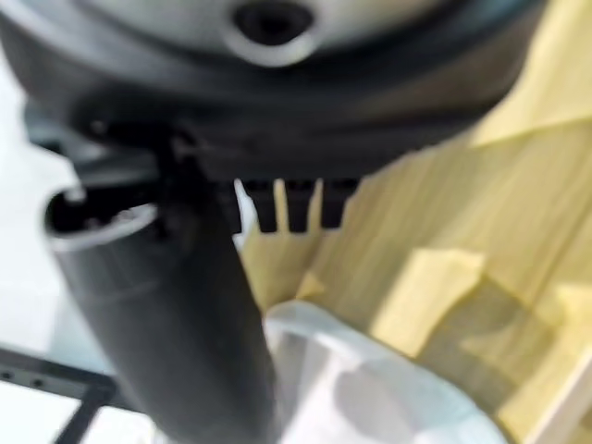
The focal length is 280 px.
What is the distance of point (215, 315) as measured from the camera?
0.07 m

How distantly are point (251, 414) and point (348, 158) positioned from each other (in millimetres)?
75

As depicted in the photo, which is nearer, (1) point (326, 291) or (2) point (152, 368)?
(2) point (152, 368)

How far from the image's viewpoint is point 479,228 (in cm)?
14.7

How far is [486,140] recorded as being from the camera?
150 millimetres

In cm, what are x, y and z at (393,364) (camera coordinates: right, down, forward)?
(6.0, 8.2, 17.0)

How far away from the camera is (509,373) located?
13.0 centimetres

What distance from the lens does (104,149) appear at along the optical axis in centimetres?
5.3

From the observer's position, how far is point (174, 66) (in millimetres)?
44

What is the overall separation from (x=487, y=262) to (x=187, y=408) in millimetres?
147

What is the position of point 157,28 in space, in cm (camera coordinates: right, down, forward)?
(-2.0, -2.9, 4.0)

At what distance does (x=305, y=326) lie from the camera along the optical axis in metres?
0.21

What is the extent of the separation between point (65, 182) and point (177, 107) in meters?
0.36

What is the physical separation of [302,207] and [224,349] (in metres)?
0.07

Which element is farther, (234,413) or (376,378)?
(376,378)

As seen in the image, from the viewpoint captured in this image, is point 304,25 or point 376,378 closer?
point 304,25

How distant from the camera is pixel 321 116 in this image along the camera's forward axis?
0.05 meters

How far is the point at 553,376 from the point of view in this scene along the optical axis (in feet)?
0.39

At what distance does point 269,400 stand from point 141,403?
36 millimetres

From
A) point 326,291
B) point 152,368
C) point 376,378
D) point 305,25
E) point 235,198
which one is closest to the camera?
point 305,25

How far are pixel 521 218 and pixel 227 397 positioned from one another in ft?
0.49

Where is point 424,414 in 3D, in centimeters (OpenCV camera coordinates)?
(6.4, 9.2, 13.9)

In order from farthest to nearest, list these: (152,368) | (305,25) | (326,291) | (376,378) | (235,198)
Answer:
(326,291)
(376,378)
(235,198)
(152,368)
(305,25)
